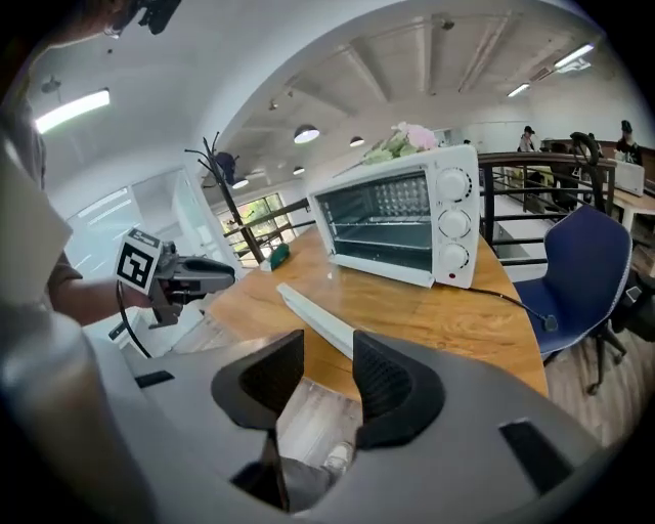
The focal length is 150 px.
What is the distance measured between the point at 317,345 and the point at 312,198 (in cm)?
39.1

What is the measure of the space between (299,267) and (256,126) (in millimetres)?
4788

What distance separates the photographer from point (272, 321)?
1.260 ft

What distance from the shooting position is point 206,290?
21.8cm

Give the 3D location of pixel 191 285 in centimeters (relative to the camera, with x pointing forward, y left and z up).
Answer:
(20.3, 22.5, -4.6)

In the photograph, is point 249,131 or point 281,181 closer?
point 249,131

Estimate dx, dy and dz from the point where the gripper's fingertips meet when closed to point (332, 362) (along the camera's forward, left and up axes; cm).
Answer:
(13.5, -1.2, -13.3)

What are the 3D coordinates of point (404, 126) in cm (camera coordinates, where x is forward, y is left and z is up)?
(28.9, -18.5, 32.2)

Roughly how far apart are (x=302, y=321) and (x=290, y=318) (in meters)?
0.045

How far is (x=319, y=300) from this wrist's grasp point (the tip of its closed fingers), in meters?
0.304

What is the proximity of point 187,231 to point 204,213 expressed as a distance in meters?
0.679

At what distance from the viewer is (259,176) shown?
5.125 metres

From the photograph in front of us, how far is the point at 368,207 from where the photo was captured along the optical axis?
58.9 cm

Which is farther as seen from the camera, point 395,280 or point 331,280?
point 331,280

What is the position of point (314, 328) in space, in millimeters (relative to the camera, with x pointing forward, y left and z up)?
(307, 31, -149)

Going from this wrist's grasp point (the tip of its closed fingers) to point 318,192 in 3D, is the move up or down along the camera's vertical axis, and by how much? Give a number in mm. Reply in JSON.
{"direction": "up", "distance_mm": 237}

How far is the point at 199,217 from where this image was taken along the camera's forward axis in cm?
214.6

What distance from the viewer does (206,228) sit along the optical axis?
7.320 ft

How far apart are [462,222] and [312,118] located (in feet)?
19.065

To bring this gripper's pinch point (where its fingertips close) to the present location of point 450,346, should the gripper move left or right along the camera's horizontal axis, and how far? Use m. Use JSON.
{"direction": "right", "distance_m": 0.199}

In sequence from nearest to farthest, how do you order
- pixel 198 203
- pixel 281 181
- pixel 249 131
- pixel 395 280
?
pixel 395 280, pixel 198 203, pixel 249 131, pixel 281 181

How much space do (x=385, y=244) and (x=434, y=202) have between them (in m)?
0.174

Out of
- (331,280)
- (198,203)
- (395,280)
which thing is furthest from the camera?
(198,203)

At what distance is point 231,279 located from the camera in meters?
0.243

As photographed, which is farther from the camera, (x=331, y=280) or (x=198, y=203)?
(x=198, y=203)

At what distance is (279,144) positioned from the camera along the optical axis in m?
4.681

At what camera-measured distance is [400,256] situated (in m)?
0.387
